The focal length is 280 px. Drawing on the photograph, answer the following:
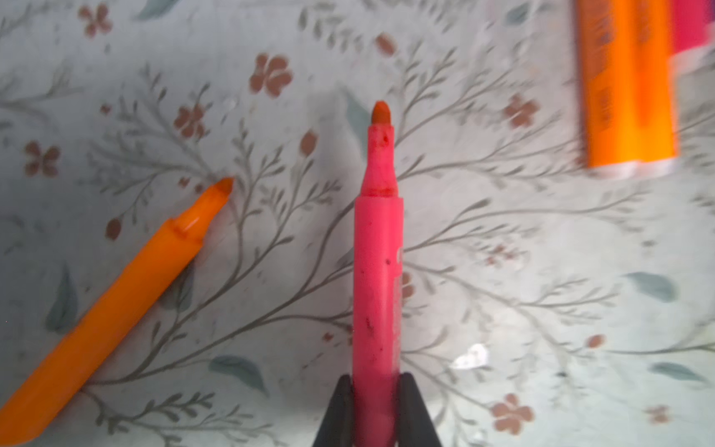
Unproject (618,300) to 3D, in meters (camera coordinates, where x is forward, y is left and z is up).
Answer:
(0.117, -0.116, -0.032)

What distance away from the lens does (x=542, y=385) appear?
0.387 feet

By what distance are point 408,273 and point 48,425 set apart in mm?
155

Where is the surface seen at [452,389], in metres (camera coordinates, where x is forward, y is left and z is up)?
(0.118, -0.041, -0.067)

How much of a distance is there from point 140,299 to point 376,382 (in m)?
0.09

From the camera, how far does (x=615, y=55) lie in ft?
0.34

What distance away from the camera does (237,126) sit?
11.7cm

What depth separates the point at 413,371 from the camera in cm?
11.8

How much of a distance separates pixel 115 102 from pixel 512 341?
0.19 m

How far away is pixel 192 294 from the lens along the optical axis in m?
0.12

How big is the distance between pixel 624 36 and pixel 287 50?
13.1cm

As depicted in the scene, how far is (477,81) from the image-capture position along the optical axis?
116 mm

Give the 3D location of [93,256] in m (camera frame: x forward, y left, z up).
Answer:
(0.118, 0.104, -0.012)

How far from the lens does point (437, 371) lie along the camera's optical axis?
118mm

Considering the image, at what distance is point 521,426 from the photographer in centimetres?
11.8

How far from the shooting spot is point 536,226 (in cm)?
11.7

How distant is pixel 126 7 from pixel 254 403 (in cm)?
15.5

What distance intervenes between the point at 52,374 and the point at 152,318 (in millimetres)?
32
